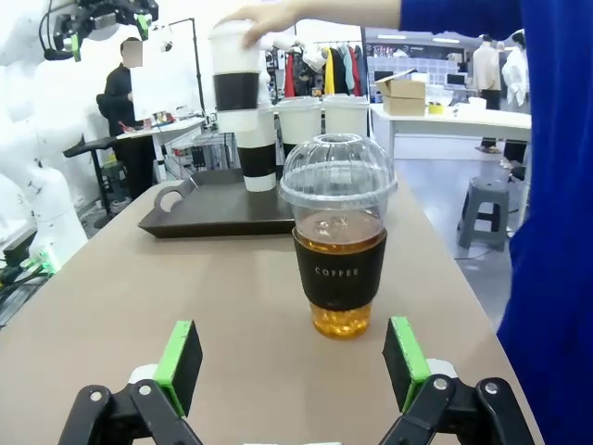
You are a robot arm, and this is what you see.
What's the distance from my viewpoint to the spot at 458,148 in m? Format: JSON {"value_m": 4.11}
Next: the spot at 329,425 or the spot at 107,93, which is closer to the camera? Format: JSON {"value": "spot at 329,425"}
What distance separates the spot at 122,226 from the camera in m? Format: JSON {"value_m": 0.58}
Find the depth of the spot at 78,292. Give it in m. Format: JSON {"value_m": 0.40}
From this vantage point, how far off is the spot at 457,65 in m? Format: JSON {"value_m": 4.36}
Determine whether the spot at 323,32 is positioned at a distance of less than 2 m from the camera. Format: JSON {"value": false}
Please compute the straight-line distance between the spot at 457,65 and the spot at 323,32. Give it in m. Format: JSON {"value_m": 2.13}
